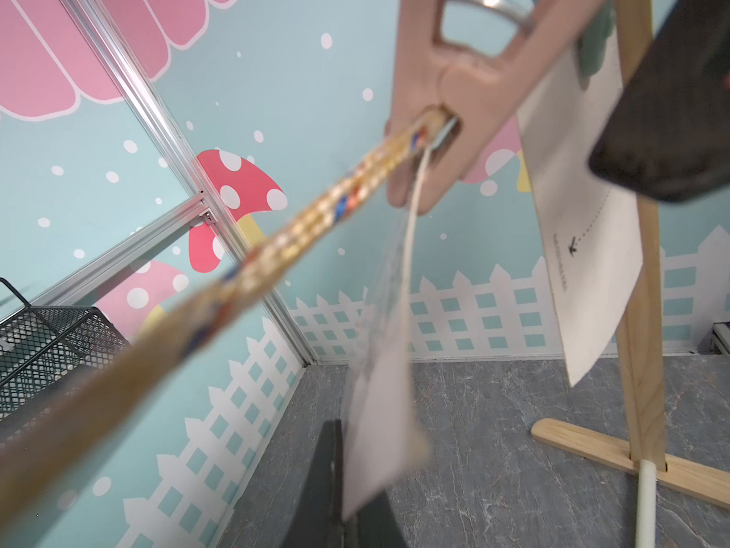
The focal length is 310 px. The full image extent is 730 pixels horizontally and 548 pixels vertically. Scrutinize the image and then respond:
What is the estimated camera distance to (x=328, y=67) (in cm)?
40.7

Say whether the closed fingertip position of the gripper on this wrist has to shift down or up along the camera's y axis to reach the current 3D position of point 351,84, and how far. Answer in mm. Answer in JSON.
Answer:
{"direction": "up", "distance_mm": 290}

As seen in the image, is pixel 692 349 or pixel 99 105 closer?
pixel 99 105

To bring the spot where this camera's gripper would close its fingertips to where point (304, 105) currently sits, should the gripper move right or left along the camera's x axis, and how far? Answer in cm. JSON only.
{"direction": "left", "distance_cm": 8.4}

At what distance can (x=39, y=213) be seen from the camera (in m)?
0.380

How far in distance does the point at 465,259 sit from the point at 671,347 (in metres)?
0.330

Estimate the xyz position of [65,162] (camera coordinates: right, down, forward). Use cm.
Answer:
(-44.0, -15.3, 41.0)

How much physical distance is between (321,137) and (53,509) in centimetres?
58.4

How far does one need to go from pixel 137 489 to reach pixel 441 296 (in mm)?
562

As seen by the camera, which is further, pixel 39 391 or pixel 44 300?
pixel 44 300

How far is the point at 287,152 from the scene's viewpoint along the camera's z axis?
496 mm

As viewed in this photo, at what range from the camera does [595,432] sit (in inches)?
16.09

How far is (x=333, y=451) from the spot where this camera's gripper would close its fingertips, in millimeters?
18

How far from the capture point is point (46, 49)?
406mm

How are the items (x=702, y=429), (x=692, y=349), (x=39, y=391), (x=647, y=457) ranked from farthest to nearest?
(x=692, y=349), (x=702, y=429), (x=647, y=457), (x=39, y=391)

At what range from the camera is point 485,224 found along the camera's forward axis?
18.55 inches

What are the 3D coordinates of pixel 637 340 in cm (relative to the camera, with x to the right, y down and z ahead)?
(21.7, 5.0, 26.5)

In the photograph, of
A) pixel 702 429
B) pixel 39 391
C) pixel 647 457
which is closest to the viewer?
pixel 39 391

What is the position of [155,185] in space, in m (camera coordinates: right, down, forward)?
(-0.378, -0.150, 0.518)

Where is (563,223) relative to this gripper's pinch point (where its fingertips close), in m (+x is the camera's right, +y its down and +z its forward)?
(0.096, -0.070, 0.049)

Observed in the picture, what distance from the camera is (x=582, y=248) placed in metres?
0.160

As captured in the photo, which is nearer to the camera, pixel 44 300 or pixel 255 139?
pixel 44 300

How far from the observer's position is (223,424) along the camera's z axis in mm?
578

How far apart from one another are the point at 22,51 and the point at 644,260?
74.1cm

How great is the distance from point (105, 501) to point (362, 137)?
0.604m

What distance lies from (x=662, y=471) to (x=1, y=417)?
67.3 cm

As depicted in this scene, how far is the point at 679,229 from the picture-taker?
1.348ft
